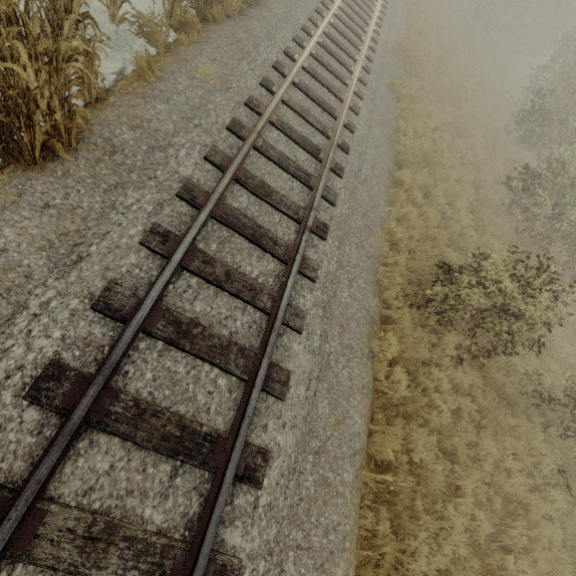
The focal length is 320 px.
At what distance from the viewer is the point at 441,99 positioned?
51.0 ft

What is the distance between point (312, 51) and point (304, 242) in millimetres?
6827

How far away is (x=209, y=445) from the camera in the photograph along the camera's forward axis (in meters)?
3.36

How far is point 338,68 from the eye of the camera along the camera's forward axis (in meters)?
9.43

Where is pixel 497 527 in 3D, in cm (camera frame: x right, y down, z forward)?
(384, 441, 601)

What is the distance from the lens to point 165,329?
11.8 ft

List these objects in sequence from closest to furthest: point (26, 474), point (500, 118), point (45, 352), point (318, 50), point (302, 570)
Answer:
point (26, 474), point (45, 352), point (302, 570), point (318, 50), point (500, 118)

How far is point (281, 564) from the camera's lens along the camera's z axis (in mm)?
3452

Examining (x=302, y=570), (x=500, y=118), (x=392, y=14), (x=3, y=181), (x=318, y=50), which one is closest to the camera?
(x=302, y=570)

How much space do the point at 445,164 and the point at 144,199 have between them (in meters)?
11.3

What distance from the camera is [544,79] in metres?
19.8

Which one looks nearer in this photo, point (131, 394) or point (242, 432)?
point (131, 394)

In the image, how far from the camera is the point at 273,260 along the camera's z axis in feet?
16.4

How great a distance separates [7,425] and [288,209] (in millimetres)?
4561

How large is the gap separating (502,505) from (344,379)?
15.2ft

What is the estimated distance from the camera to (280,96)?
664cm

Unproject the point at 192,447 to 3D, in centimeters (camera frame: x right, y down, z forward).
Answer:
(-99, 165, 326)

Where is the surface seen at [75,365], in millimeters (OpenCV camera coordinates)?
(-2082, 756, 3044)

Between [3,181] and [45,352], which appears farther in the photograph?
[3,181]

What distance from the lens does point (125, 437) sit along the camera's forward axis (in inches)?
118

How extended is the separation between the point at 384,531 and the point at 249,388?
2993 mm

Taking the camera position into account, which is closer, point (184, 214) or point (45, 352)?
point (45, 352)

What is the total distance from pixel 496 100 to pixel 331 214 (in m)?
22.0
